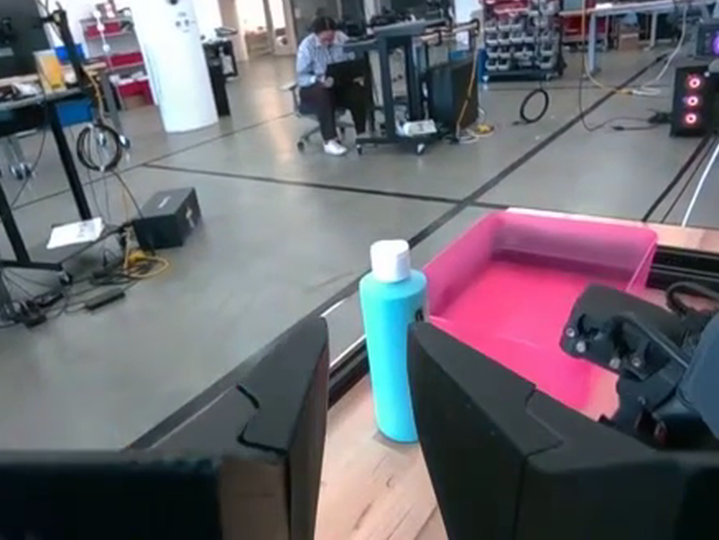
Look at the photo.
Along the approach direction, how far must the gripper still advance to reach the blue bottle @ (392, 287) in cm? Roughly is fine. Write numbers in words.
Twenty-five centimetres.
Compared with the jaws, is the blue bottle on the left or the right?
Right.
